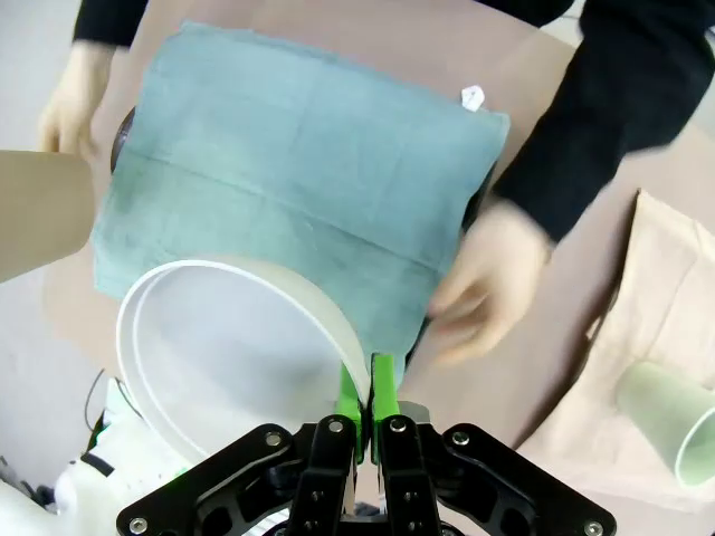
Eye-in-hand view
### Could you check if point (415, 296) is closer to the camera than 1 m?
Yes.

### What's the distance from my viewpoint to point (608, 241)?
0.388 m.

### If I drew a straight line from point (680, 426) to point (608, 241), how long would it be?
0.213 m.

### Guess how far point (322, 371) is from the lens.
0.167 m.

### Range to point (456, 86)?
0.386 m.

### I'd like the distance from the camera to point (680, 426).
0.257 m.

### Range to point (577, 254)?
0.394 m.

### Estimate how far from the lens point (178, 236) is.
0.430 m.

